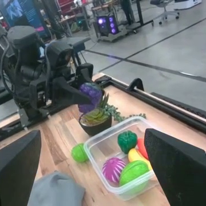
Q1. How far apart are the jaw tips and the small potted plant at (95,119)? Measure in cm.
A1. 42.2

